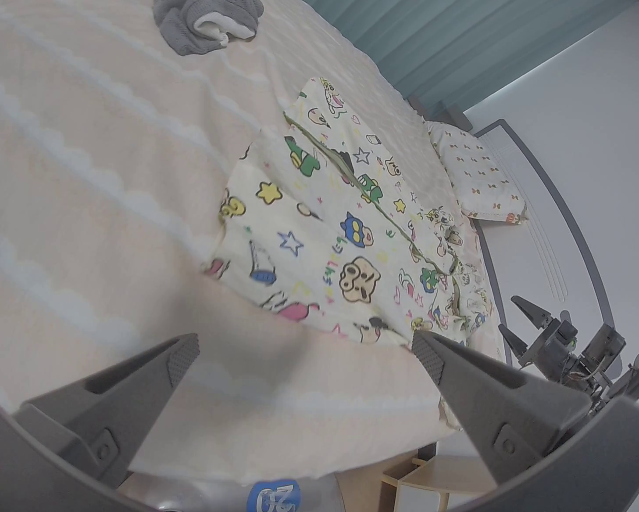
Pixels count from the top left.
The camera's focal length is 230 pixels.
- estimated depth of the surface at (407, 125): 76 centimeters.
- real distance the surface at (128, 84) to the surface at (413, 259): 42 centimeters.
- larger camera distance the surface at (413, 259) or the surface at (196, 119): The surface at (413, 259).
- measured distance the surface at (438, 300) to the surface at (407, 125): 70 centimeters.
